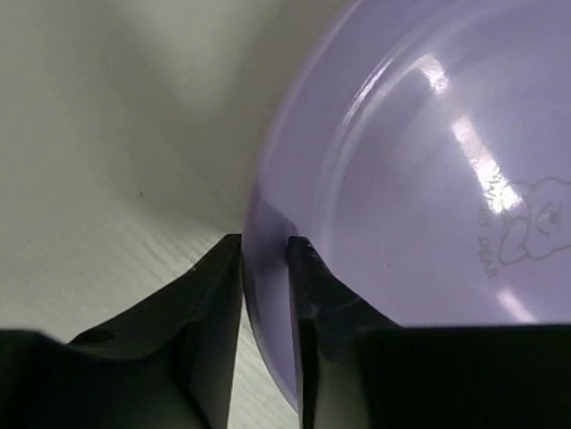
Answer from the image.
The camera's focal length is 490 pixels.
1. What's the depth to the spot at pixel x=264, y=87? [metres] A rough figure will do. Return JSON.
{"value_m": 0.14}
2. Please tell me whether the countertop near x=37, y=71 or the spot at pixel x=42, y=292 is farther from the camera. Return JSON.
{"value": "spot at pixel x=42, y=292"}
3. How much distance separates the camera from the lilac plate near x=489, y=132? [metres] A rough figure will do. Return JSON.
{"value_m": 0.15}
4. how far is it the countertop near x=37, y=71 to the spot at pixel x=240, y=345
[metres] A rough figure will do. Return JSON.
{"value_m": 0.11}
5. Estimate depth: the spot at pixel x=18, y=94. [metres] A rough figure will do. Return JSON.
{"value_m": 0.13}
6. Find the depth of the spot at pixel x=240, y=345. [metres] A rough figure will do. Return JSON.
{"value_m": 0.18}
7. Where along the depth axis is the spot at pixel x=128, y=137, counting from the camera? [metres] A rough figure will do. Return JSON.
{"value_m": 0.14}
